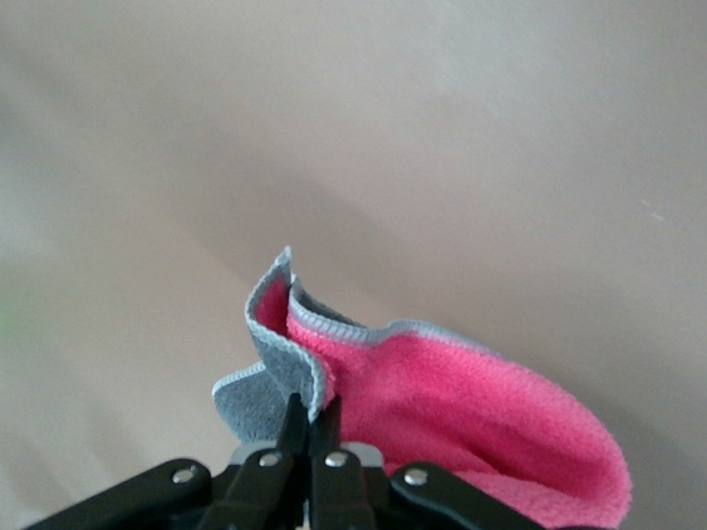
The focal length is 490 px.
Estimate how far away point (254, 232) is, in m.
0.471
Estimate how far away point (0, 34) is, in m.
0.582
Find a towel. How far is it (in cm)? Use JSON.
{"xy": [426, 394], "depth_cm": 17.5}
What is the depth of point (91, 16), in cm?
52.5
